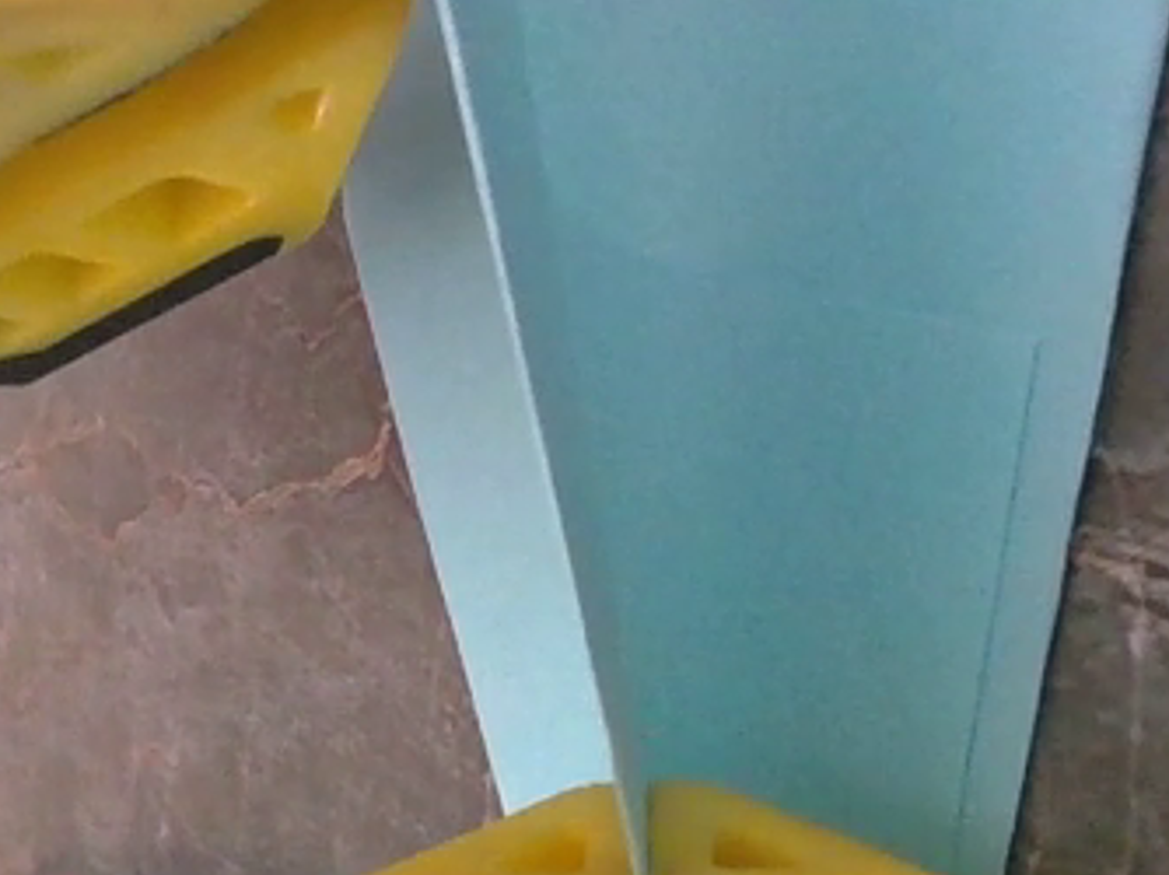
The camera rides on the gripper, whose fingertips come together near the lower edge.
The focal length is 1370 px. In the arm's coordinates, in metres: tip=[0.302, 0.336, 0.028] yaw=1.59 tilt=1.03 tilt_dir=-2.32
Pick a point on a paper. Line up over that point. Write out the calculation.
Paper: at (813, 33)
Going straight down, the gripper lands at: (769, 833)
Gap right in the image ≈ 0.017 m
Gap up in the image ≈ 0.053 m
Image right, in the arm's axes = (cos(yaw), sin(yaw)) = (cos(1.59), sin(1.59)) = (-0.019, 1.000)
Image up, in the arm's axes = (-sin(yaw), cos(yaw)) = (-1.000, -0.019)
Move = gap right × image right + gap up × image up = 0.017 × (-0.019, 1.000) + 0.053 × (-1.000, -0.019) = (-0.053, 0.016) m
New position = tip + move = (0.302, 0.336) + (-0.053, 0.016) = (0.249, 0.352) m
Length of the move = √((-0.053)² + 0.016²) = 0.055 m
Lined up to begin with (within 0.02 m)? 0.055 ≥ 0.02, so no
